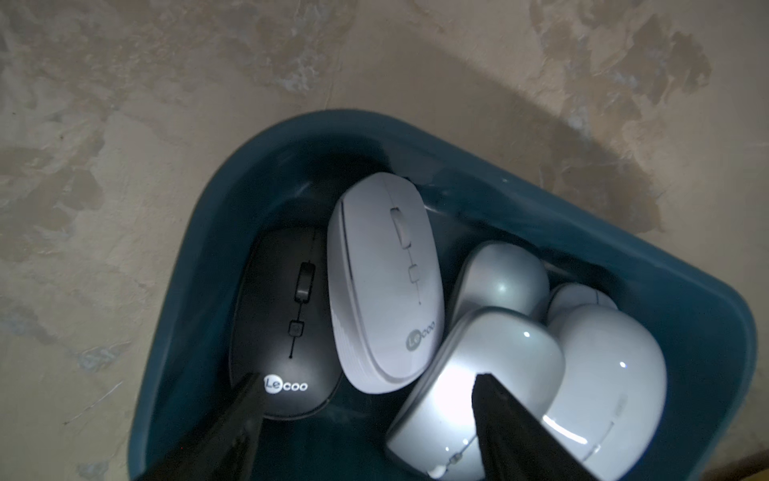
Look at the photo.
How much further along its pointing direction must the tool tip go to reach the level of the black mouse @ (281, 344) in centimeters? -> 2.5 cm in the pointing direction.
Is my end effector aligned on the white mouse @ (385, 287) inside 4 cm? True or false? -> True
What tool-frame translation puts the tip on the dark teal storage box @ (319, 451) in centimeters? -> I'd say 2.9 cm left, 8.0 cm down and 2.0 cm forward.
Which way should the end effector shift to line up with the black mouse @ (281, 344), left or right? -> Left.
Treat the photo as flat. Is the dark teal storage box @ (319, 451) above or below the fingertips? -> In the photo, the dark teal storage box @ (319, 451) is below the fingertips.
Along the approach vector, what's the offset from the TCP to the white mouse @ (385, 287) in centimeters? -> Estimated 2.4 cm.
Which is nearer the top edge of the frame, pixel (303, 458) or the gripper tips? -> The gripper tips are nearer the top of the frame than pixel (303, 458).
